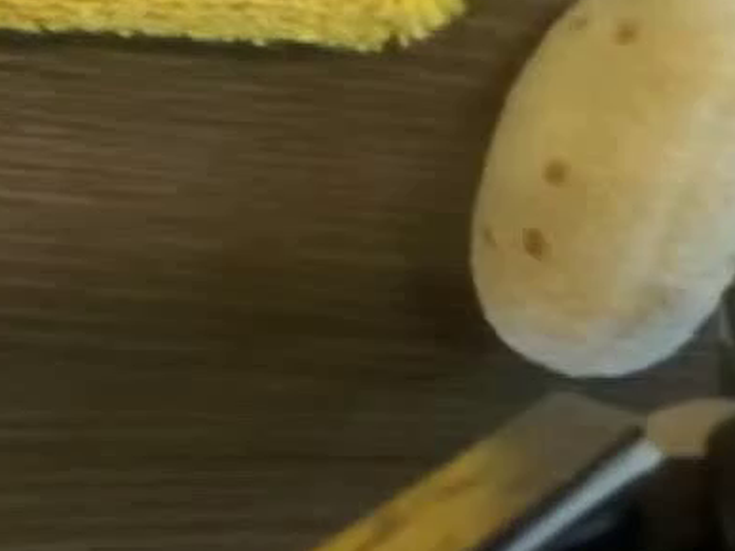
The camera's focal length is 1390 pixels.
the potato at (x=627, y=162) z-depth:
0.183 metres.
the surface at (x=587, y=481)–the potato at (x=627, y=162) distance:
0.077 metres.
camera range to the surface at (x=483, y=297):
0.202 metres.
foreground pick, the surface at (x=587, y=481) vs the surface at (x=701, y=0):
The surface at (x=587, y=481).
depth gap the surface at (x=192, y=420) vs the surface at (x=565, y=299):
0.034 metres.
